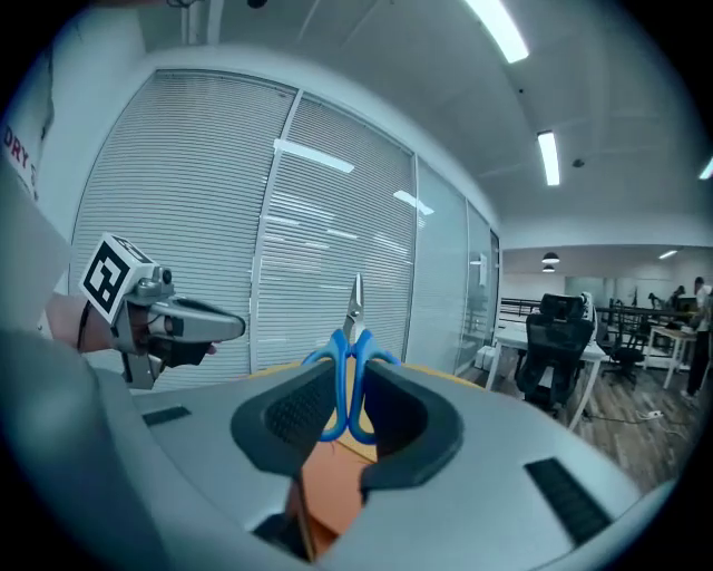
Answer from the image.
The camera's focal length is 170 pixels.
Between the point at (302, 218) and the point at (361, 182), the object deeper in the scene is the point at (361, 182).
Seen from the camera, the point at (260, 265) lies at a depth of 0.75 meters.
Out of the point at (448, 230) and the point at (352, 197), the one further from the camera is the point at (448, 230).
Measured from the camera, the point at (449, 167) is 1.71 meters away.
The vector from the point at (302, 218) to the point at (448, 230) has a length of 1.51 meters.
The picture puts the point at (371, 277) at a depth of 1.11 meters.
